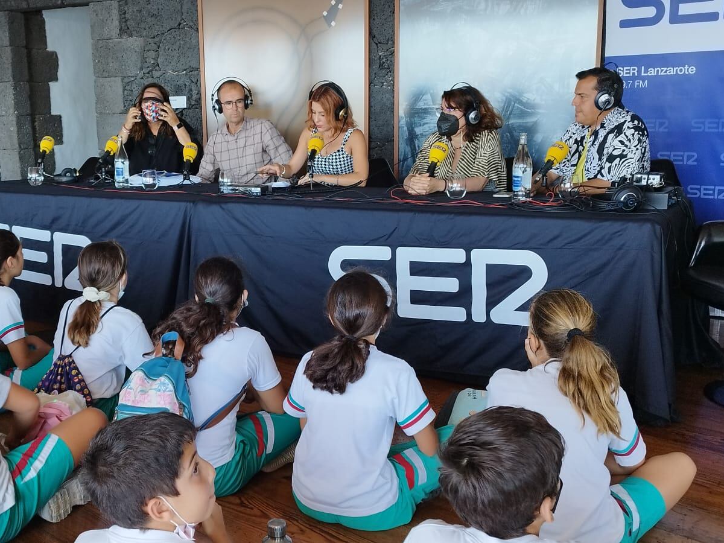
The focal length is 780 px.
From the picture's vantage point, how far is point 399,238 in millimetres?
2936

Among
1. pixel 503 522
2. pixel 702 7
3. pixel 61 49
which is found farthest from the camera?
pixel 61 49

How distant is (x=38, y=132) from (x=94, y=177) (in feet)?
8.14

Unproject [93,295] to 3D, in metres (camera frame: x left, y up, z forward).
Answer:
(0.82, -0.07, 2.32)

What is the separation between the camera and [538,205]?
2922 mm

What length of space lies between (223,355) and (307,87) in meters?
3.19

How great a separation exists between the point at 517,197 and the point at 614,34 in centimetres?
173

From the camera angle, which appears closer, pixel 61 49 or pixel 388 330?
pixel 388 330

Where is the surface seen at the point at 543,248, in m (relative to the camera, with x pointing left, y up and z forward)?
(-0.61, 0.08, 2.75)

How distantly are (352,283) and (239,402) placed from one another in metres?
0.50

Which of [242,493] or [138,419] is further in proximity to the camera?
[242,493]

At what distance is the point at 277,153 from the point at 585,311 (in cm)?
282

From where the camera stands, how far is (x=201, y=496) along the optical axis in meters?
1.26

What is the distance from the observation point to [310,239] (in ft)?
10.2

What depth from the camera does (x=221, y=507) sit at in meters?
2.14

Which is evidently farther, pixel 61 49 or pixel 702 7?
pixel 61 49

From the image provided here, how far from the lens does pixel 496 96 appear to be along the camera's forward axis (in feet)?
14.9

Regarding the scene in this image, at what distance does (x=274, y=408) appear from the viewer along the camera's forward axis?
88.0 inches

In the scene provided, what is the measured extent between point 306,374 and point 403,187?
1.71m

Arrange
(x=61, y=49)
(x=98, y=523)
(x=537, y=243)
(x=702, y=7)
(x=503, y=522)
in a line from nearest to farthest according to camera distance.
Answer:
(x=503, y=522) < (x=98, y=523) < (x=537, y=243) < (x=702, y=7) < (x=61, y=49)

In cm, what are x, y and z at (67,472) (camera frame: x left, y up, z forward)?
(79, -54, 202)

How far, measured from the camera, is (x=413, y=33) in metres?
4.62

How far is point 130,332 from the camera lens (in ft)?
7.69
